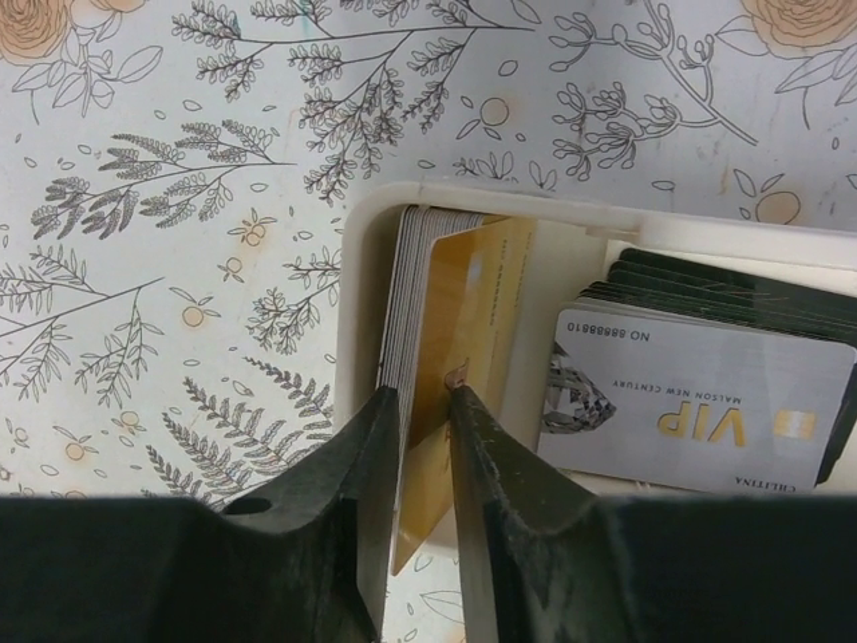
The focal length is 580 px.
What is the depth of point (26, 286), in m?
0.233
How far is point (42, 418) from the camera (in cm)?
24.7
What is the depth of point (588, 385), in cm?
18.6
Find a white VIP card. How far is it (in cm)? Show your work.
Position in the image: (690, 405)
Edge pixels: (547, 382), (832, 426)
Span in pixels = √((832 - 547)² + (426 - 382)²) = 288 px
Physical span ≈ 8.7 cm
Depth = focal length · physical span / span in pixels = 580 · 8.7 / 288 = 17.5 cm
